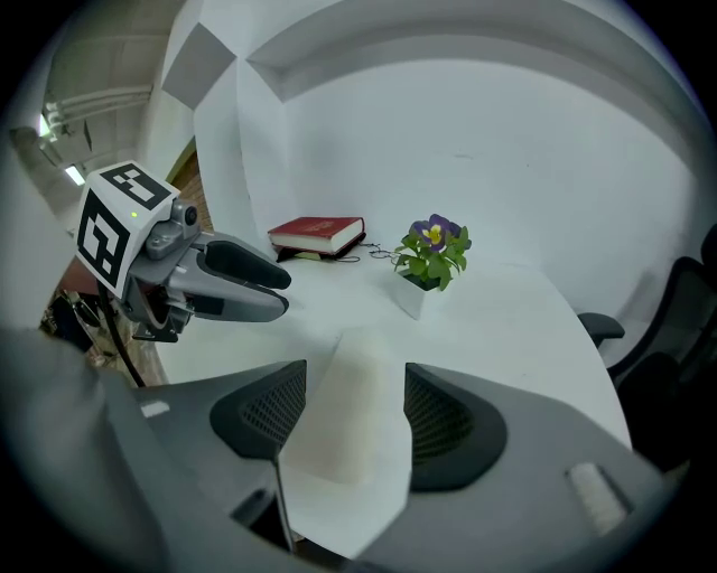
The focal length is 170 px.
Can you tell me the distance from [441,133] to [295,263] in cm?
52.6

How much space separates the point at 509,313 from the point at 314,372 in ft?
1.10

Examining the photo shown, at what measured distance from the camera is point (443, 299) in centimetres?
24.1

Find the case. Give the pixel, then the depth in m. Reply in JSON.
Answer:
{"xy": [348, 410], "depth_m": 0.153}

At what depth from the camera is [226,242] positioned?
5.85 inches

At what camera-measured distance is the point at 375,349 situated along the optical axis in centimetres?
21.9

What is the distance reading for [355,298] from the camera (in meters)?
0.33

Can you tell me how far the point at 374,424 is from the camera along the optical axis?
13.8 centimetres

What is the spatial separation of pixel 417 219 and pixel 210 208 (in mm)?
825

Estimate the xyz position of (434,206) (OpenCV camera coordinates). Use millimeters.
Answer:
(208, -209, 415)

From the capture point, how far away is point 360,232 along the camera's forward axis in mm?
506

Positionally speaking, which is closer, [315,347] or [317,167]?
[315,347]

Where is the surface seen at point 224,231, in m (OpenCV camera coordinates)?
(-0.546, -0.213, 0.574)

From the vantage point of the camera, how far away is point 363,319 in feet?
0.90

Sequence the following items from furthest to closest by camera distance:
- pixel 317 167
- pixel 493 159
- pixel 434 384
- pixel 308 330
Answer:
pixel 317 167 → pixel 493 159 → pixel 308 330 → pixel 434 384

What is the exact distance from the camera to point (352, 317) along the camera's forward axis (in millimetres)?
281

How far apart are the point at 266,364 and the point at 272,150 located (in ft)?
2.02

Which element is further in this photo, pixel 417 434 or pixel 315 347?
pixel 315 347
